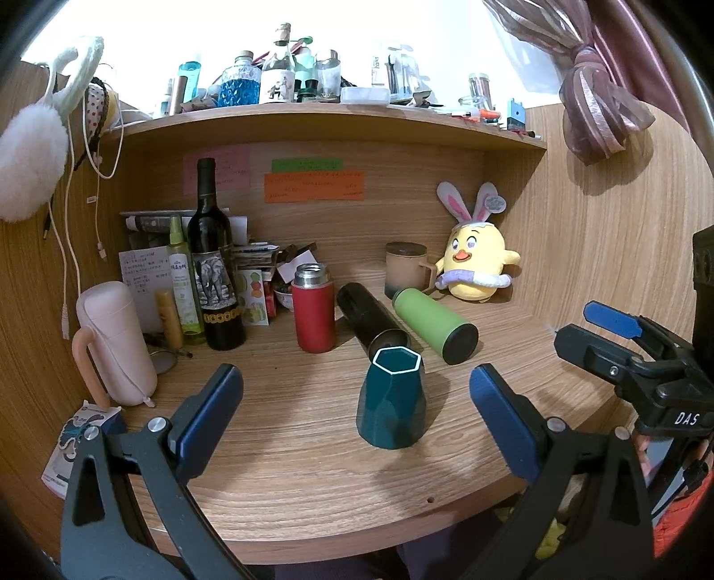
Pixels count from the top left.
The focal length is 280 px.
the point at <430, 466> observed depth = 215 millimeters
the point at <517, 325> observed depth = 475 millimeters
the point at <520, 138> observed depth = 374 millimeters
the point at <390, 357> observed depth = 253 millimeters
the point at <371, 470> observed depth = 215 millimeters
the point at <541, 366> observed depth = 345 millimeters
